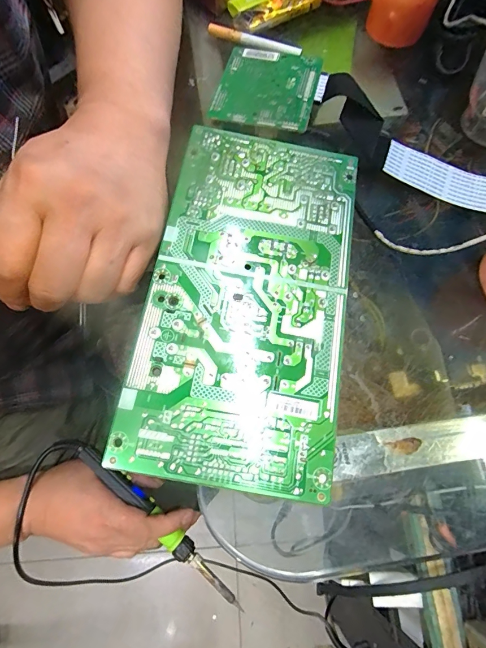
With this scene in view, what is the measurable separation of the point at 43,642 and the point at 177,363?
105.9cm

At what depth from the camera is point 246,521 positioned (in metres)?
0.889

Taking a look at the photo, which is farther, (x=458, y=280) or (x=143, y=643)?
(x=143, y=643)

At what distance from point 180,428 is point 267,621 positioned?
3.028ft

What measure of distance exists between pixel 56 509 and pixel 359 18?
541mm

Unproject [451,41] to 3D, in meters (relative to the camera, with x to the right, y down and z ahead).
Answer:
(0.173, -0.234, 0.300)

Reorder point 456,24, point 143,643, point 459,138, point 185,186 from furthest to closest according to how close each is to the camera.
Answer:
point 143,643
point 459,138
point 456,24
point 185,186

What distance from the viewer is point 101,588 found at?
886mm

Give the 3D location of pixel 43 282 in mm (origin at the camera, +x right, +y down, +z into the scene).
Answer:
(-101, -21, 184)

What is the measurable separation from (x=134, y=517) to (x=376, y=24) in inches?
19.56

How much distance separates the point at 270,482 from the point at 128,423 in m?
0.076

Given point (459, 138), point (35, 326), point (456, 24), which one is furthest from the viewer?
point (35, 326)

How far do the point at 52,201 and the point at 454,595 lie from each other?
417 mm

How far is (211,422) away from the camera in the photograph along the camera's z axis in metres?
0.185

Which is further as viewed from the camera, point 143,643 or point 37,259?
point 143,643

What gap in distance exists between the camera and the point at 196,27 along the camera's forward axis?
1.048ft

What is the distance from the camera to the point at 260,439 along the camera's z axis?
0.184 metres

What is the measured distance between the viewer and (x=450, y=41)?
0.301 metres

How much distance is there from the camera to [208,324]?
20.1 centimetres

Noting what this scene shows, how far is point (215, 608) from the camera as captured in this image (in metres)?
0.853

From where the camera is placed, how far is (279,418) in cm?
18.7

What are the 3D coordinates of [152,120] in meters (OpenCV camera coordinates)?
(-0.060, -0.134, 0.239)

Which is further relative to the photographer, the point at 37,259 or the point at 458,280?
the point at 458,280
